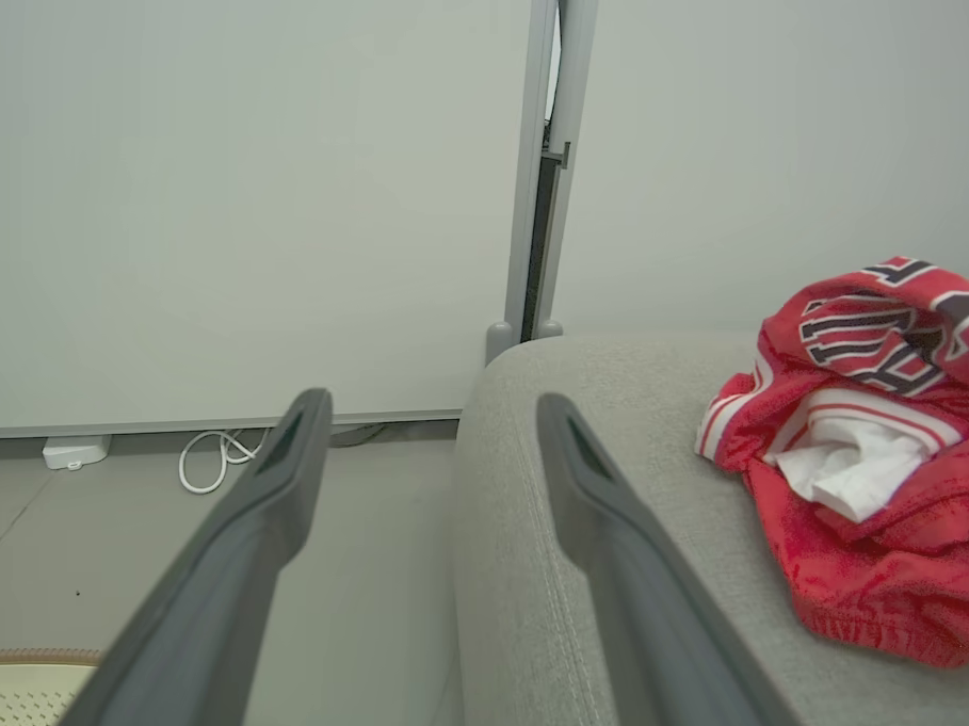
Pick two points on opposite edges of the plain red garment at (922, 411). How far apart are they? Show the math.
True span ~ 17.0 cm
Endpoints: (901, 654), (936, 268)
Span in pixels = sqrt((936 - 901)**2 + (654 - 268)**2) = 388 px
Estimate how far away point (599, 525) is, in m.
0.08
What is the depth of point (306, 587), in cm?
67.1
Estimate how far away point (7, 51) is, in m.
0.56
